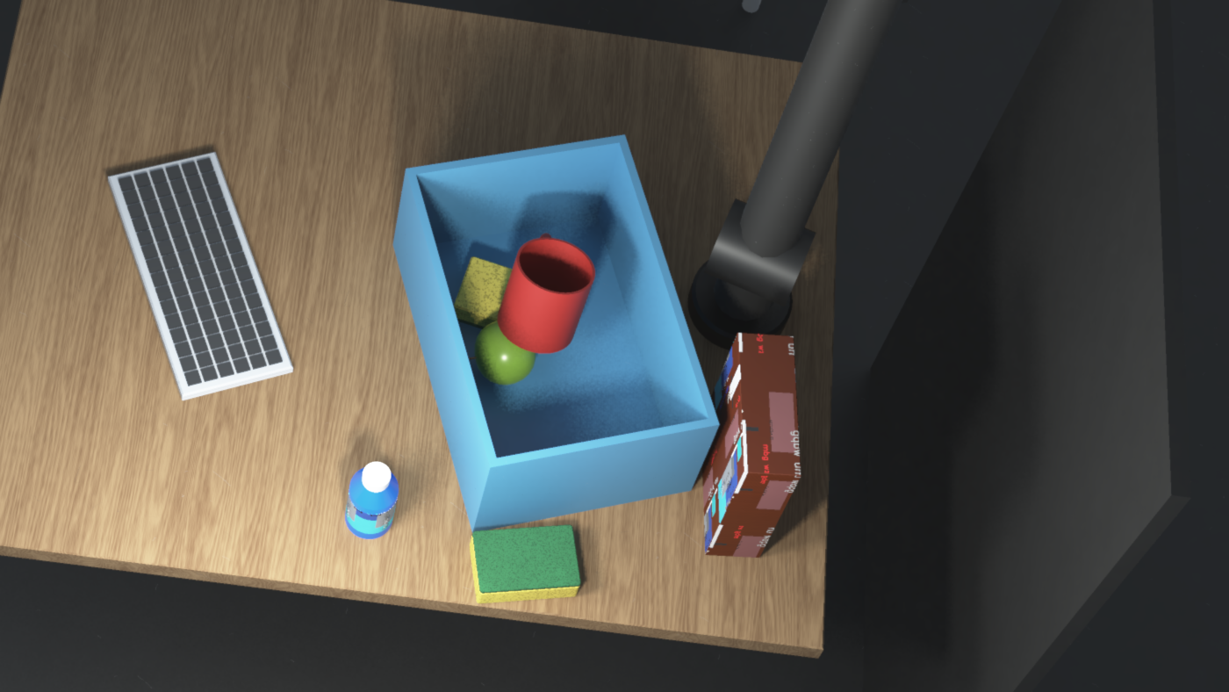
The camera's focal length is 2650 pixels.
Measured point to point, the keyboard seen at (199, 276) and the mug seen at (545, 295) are 0.42 meters apart.
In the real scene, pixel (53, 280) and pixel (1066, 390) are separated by 1.16 meters, point to point.
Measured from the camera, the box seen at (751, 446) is 2.83 meters away.
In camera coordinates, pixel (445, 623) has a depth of 3.75 meters.
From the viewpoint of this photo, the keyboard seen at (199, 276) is 3.06 meters away.
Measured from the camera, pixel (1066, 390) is 2.97 meters away.
